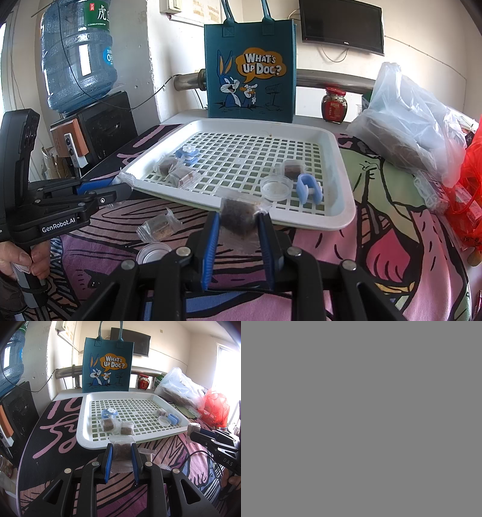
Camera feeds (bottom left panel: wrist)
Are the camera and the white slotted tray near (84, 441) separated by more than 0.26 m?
no
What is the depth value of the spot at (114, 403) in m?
approximately 0.325 m
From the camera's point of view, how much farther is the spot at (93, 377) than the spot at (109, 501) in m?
approximately 0.315 m
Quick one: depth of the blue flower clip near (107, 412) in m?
approximately 0.225 m
